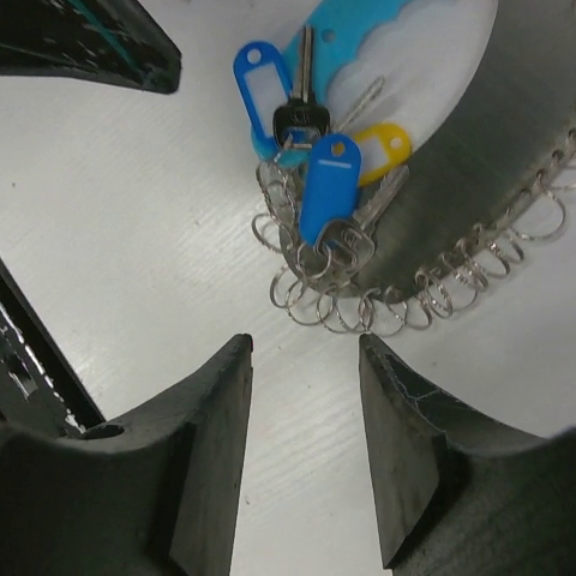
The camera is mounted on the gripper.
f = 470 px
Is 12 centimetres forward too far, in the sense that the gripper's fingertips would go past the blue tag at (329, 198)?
Yes.
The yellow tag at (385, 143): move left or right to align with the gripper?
Left.
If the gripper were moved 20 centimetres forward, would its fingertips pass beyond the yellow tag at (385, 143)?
Yes.
